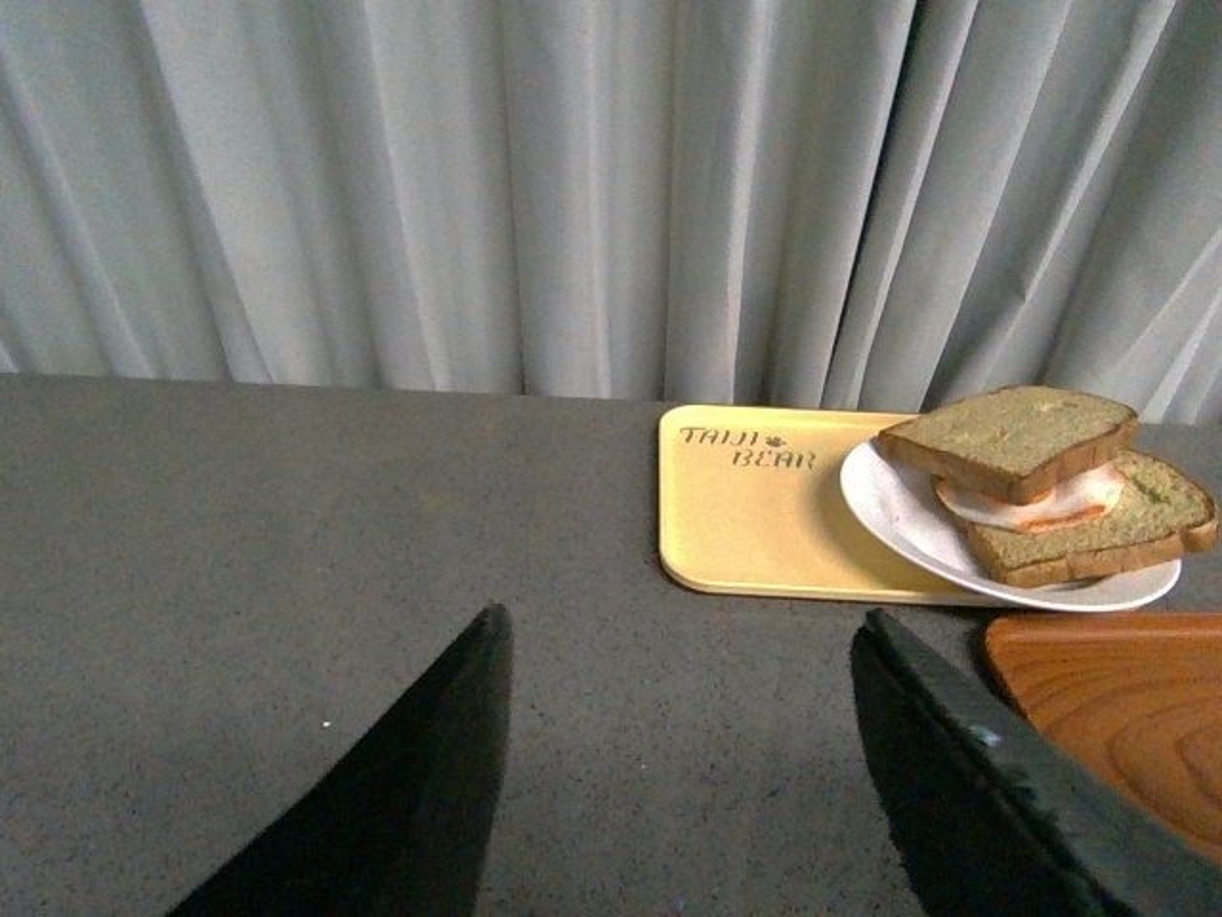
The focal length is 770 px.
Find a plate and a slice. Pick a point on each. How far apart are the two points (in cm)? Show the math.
Plate: pixel (892, 501), depth ≈ 52.7 cm
Slice: pixel (1012, 440), depth ≈ 49.1 cm
Difference in the image plane ≈ 7.7 cm
Depth difference = 52.7 − 49.1 = 3.6 cm
Straight-line distance = √(difference in the image plane² + depth difference²) = √(7.7² + 3.6²) = 8.5 cm
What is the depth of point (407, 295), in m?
0.63
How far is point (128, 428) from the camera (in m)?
0.65
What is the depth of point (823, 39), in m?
0.53
